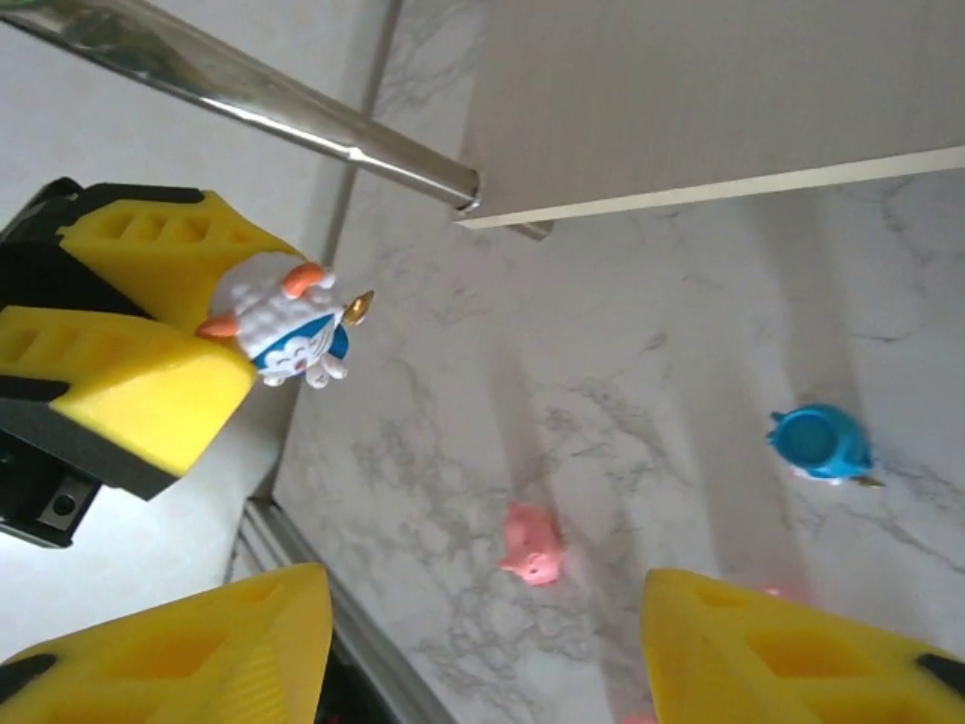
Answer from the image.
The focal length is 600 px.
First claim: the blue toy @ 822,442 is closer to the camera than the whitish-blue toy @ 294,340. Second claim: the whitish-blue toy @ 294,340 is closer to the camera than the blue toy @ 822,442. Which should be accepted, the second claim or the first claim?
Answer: the second claim
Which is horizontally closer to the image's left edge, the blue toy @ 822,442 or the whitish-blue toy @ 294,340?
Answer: the whitish-blue toy
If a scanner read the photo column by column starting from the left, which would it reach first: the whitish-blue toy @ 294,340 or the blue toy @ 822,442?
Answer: the whitish-blue toy
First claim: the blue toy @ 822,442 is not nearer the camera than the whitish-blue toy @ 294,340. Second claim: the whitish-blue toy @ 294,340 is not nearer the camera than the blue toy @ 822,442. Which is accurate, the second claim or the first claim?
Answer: the first claim
